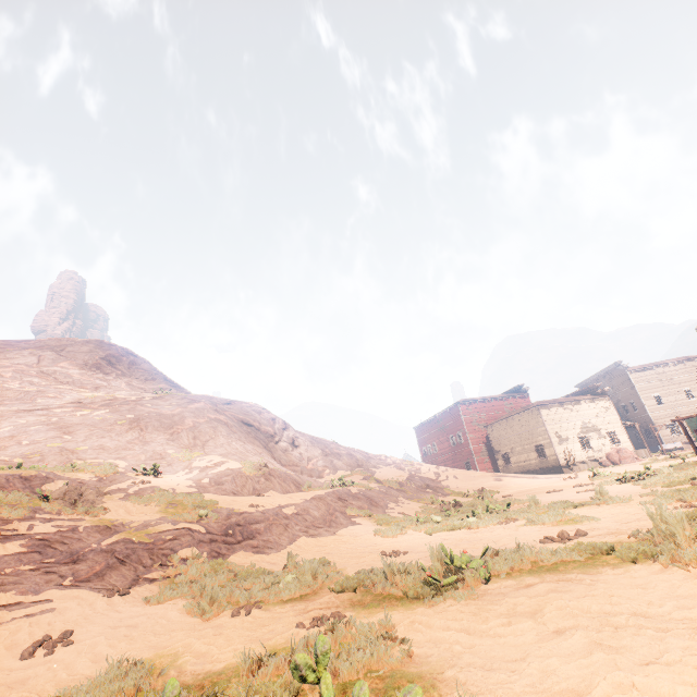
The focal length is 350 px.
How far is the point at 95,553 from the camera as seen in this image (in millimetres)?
7027

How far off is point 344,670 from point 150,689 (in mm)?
1888

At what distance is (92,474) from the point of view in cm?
1188

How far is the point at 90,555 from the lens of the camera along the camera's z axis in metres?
6.93

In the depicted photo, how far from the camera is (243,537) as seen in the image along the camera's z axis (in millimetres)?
8969

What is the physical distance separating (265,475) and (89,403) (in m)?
13.3

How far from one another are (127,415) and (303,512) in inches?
493

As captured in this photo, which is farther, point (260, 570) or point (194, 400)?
point (194, 400)

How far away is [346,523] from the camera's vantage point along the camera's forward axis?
11.9 m

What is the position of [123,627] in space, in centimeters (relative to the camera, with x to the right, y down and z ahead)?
(-316, 392, 489)

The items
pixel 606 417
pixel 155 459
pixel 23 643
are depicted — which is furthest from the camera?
pixel 606 417

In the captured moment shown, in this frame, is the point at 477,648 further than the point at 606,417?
No

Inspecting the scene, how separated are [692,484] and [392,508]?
387 inches

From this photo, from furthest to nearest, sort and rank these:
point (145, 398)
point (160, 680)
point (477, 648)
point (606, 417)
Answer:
point (606, 417), point (145, 398), point (160, 680), point (477, 648)

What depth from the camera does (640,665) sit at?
87.1 inches

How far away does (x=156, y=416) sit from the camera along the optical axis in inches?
733

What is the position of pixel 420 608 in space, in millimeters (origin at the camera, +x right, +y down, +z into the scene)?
(819, 2938, 3941)

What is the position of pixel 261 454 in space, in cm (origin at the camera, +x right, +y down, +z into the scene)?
(-505, 619, 2031)

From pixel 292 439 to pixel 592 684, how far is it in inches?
1082

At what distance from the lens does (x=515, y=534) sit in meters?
7.46

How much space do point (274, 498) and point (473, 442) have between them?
40.3 metres

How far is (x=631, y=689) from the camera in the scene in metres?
2.01

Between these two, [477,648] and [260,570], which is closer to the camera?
[477,648]
